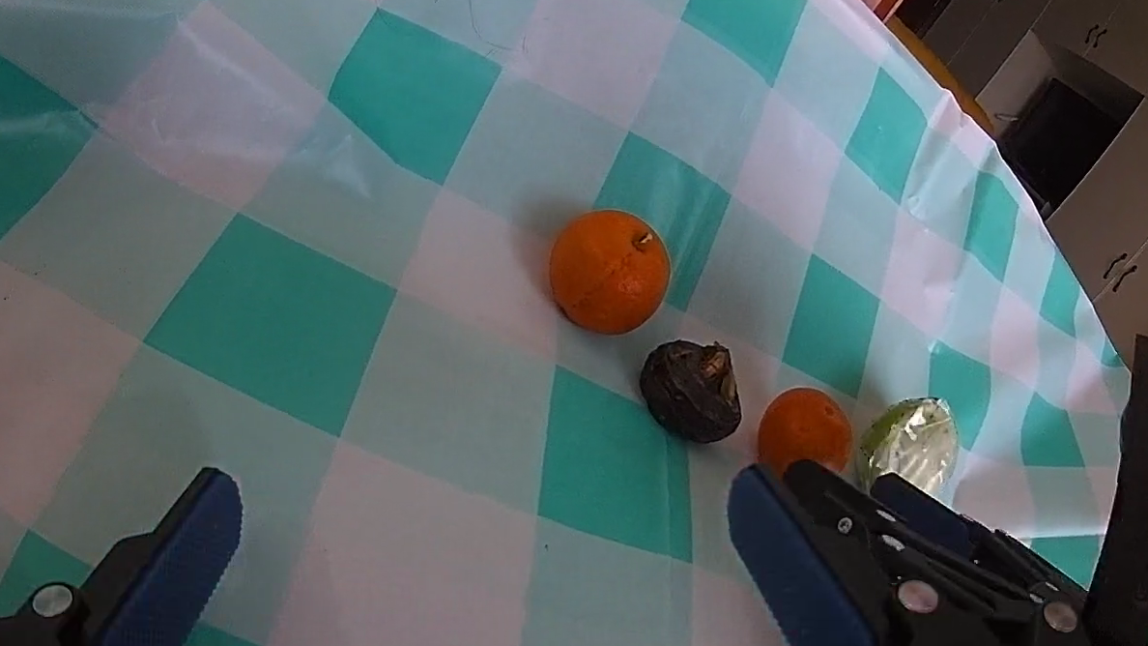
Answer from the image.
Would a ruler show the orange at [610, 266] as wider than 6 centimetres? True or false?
false
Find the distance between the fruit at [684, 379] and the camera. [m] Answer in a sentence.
From the viewpoint of this photo, the fruit at [684, 379] is 0.196 metres away.
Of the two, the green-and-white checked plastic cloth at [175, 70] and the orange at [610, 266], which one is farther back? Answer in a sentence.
Between the green-and-white checked plastic cloth at [175, 70] and the orange at [610, 266], the greater distance from the camera belongs to the orange.
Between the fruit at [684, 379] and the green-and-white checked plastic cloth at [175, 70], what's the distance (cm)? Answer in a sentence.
Measured point to point, the fruit at [684, 379] and the green-and-white checked plastic cloth at [175, 70] are 19.7 centimetres apart.
